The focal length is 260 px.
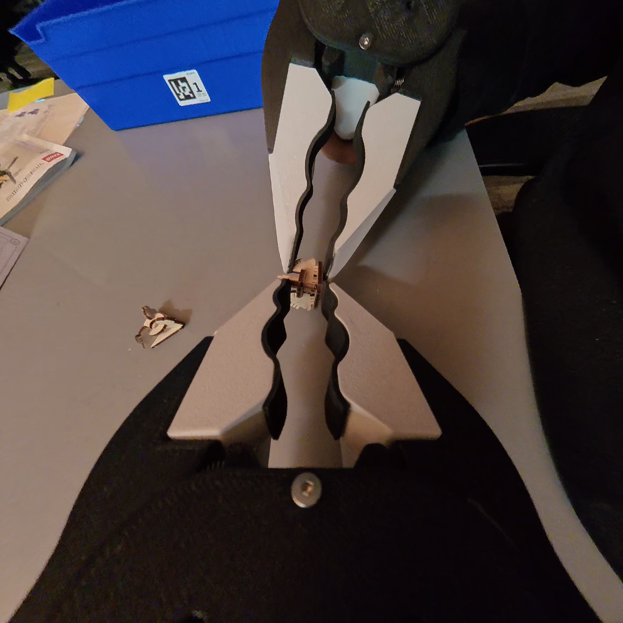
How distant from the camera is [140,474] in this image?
0.056m

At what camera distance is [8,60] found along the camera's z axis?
168.8cm

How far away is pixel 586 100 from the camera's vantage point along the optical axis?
293 millimetres

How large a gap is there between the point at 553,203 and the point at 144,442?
0.782ft

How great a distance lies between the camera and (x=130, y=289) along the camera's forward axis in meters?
0.225

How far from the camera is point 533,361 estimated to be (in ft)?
0.477

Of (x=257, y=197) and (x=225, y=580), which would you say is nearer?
(x=225, y=580)

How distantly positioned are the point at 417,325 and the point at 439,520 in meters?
0.134

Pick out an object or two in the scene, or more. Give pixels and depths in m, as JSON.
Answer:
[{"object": "blue bin", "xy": [135, 57], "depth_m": 0.267}, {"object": "small wooden gear assembly", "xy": [305, 286], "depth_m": 0.146}, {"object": "grey table", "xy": [168, 219], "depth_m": 0.255}]

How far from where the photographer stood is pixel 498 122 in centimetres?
29.5

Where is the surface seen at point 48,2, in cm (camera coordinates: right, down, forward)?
(-28.4, -33.4, 28.3)

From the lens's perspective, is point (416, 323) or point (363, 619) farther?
point (416, 323)

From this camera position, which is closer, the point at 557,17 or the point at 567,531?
the point at 567,531

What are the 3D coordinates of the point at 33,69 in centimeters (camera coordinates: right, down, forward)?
(-218.9, -190.5, 206.1)

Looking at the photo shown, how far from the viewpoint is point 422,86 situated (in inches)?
5.00

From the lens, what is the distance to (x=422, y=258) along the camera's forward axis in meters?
0.188

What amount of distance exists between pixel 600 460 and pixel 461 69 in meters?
0.251

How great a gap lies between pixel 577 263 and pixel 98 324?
327mm
